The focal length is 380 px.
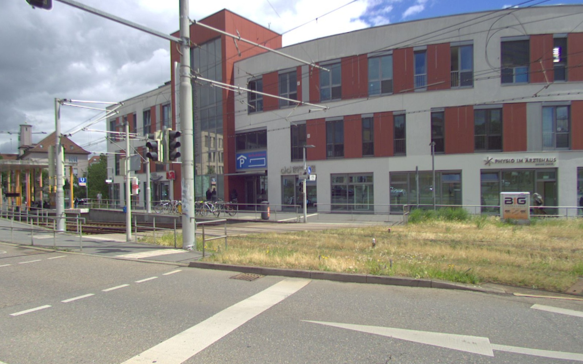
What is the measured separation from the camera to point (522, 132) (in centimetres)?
2414

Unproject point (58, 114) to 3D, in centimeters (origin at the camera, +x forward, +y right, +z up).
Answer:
(1650, -1057, 296)

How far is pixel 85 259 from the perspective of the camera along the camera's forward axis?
897 centimetres

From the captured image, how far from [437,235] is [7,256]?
44.2 ft

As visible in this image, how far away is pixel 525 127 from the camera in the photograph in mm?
24133

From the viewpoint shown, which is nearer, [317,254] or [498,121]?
[317,254]

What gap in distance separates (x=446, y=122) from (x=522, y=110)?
425 centimetres

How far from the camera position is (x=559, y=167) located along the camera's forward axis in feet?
78.7

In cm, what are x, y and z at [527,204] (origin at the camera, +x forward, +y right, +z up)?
(1761, 1042, -97)

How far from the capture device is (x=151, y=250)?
10.7m

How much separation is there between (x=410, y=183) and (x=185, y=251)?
18698 millimetres

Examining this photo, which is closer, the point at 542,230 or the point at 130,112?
the point at 542,230

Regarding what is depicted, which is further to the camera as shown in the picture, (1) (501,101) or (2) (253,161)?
(2) (253,161)

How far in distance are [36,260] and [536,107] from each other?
87.5 ft

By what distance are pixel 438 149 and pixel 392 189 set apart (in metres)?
3.69

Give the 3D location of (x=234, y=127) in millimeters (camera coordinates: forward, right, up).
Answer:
(31683, -4839, 4423)

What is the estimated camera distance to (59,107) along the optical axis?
16552 millimetres

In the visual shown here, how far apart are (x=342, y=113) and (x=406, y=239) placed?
15.7 metres

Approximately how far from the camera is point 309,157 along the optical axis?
27.8 metres

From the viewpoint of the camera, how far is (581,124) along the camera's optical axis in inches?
941

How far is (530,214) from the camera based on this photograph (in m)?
17.6

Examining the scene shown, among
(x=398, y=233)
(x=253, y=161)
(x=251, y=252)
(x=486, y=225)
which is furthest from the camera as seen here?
(x=253, y=161)

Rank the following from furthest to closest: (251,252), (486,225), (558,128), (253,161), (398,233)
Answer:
(253,161) > (558,128) > (486,225) > (398,233) > (251,252)
